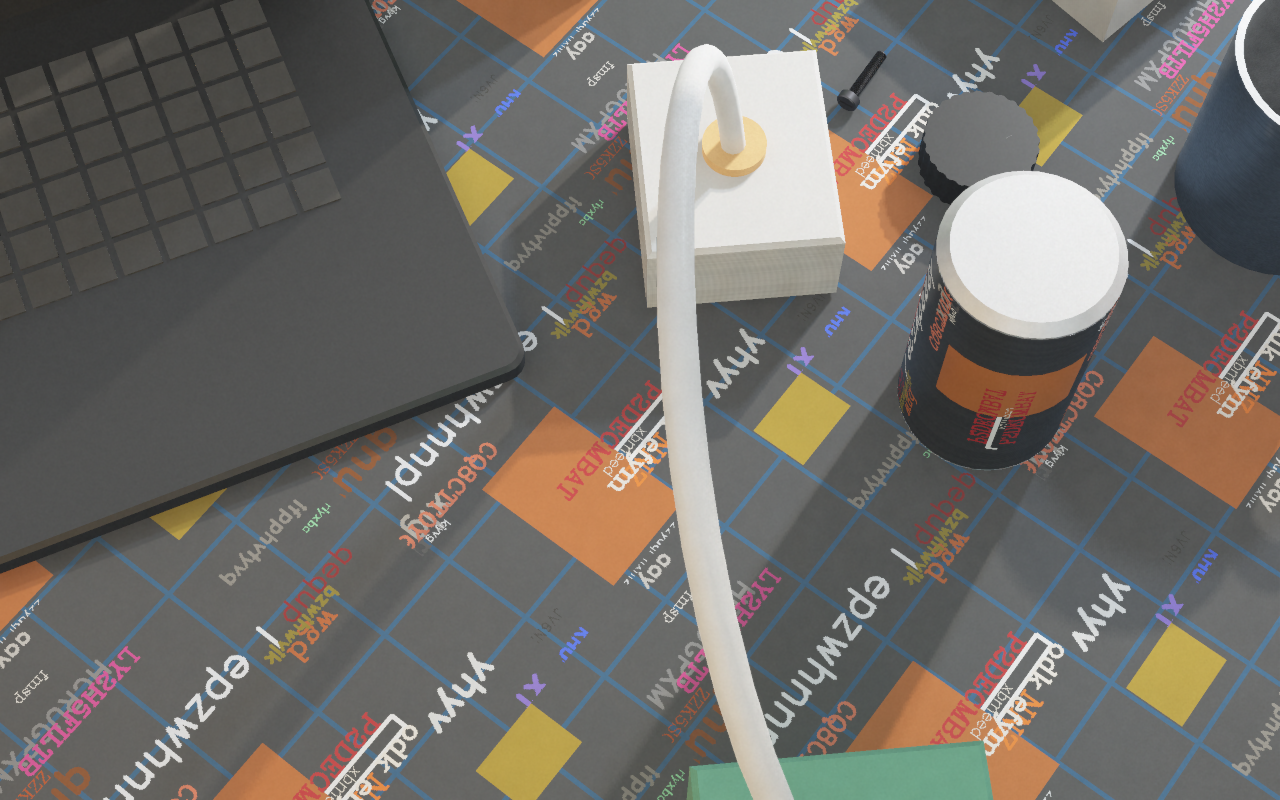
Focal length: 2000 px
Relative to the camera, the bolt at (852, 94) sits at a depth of 84.6 cm.
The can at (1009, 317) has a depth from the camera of 67.5 cm.
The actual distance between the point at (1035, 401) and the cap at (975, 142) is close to 14.7 cm.
